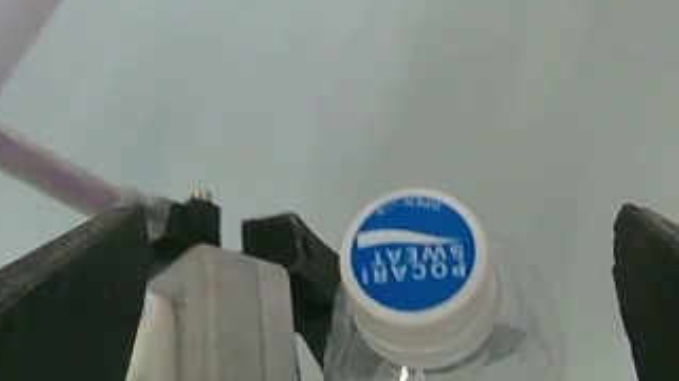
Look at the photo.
Query: Would the bottle near <443, 363> be cut away before the middle if you cropped the photo bit by bit from its right side?
Result: yes
Query: If someone viewed this photo upside down, would the bottle near <443, 363> look higher than the blue-topped cap near <419, 278> to them?
Result: yes
